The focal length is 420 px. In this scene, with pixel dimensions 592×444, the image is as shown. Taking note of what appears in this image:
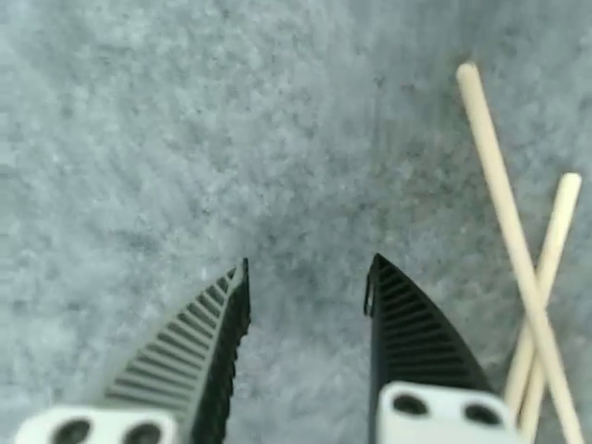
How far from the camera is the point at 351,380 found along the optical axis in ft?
0.478

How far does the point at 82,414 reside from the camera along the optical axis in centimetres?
7.1

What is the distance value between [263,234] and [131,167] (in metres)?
0.045

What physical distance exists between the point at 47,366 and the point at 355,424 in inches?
4.15

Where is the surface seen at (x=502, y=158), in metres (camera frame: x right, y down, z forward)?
(0.068, -0.021, 0.138)

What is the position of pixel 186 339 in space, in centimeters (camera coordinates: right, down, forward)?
(-2.5, 2.6, 9.5)

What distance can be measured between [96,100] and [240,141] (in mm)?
44

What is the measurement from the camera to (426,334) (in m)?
0.096

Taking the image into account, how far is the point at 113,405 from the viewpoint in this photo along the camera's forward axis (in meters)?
0.077

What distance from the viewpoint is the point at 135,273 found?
13.4 centimetres

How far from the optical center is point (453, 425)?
7.0cm

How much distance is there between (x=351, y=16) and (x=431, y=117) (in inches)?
1.56

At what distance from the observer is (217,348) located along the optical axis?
9.4 cm

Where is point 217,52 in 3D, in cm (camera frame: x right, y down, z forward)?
(-2.3, -5.1, 12.5)

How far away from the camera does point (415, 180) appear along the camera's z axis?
0.136 metres

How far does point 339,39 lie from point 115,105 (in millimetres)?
70

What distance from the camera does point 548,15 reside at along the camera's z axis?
0.431 ft

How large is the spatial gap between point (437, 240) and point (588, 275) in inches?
2.24
